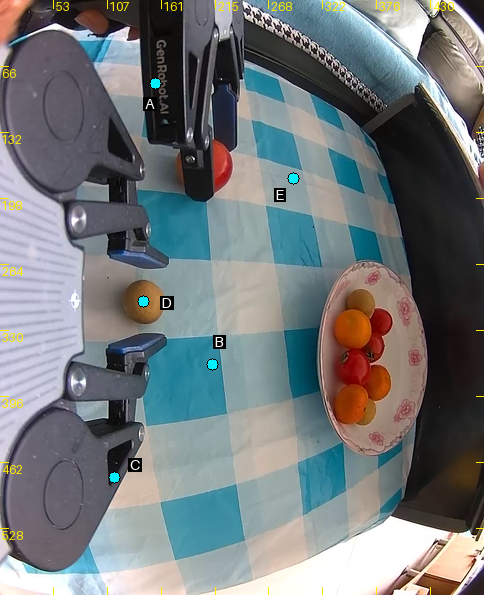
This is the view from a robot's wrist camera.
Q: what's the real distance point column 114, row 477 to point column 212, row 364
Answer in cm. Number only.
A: 12.2
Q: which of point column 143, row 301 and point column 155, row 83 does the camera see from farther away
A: point column 143, row 301
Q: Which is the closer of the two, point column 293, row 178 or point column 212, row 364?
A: point column 212, row 364
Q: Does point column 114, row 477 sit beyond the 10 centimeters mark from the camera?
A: No.
